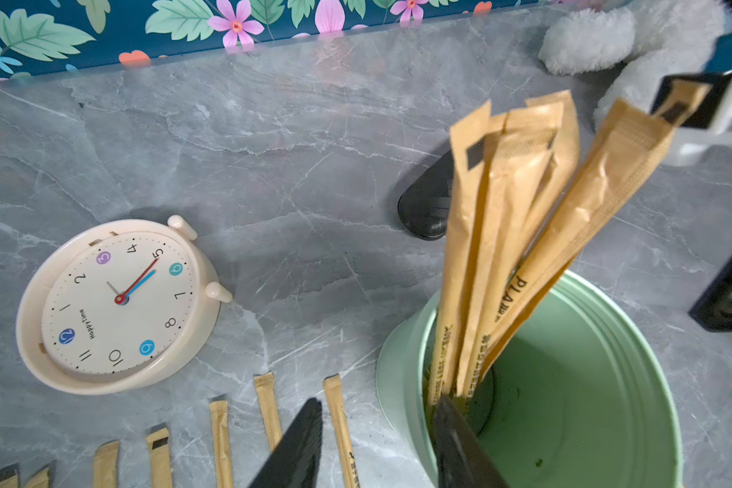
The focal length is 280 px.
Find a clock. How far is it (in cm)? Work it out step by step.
Position in the image: (124, 297)
Endpoints: (75, 236), (157, 381)
Apparent span = sqrt((157 - 75)^2 + (381 - 236)^2) = 167 px
Actual span: about 13.0 cm
Distance from the camera = focal length * actual span / apparent span = 280 * 13.0 / 167 = 21.8 cm
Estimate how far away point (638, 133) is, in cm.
7.8
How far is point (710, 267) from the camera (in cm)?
32.1
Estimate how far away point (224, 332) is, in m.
0.25
